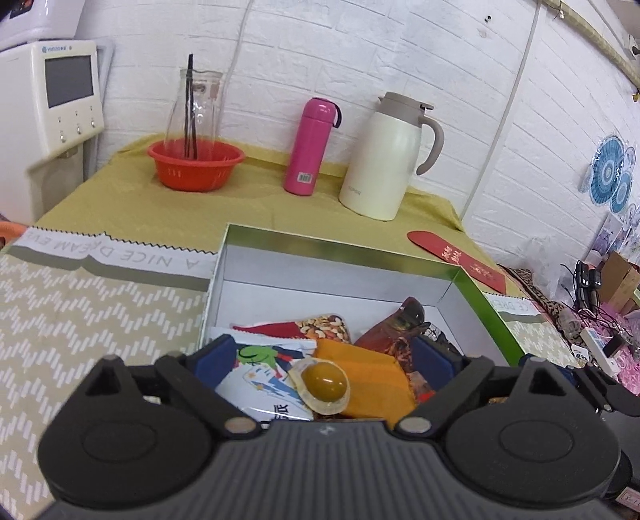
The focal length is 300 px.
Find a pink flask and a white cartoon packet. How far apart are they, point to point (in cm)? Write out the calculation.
Pink flask: at (310, 146), depth ≈ 54.2 cm
White cartoon packet: at (256, 372), depth ≈ 18.4 cm
Difference across the image ≈ 30.0 cm
Depth difference = 54.2 − 18.4 = 35.8 cm
Straight-line distance = √(difference across the image² + depth difference²) = √(30.0² + 35.8²) = 46.7 cm
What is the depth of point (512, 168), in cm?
71.4
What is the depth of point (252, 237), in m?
0.28
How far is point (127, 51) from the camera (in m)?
0.39
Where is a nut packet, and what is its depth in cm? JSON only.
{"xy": [324, 326], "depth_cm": 27.4}
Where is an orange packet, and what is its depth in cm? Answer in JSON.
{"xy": [372, 376], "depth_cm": 19.8}
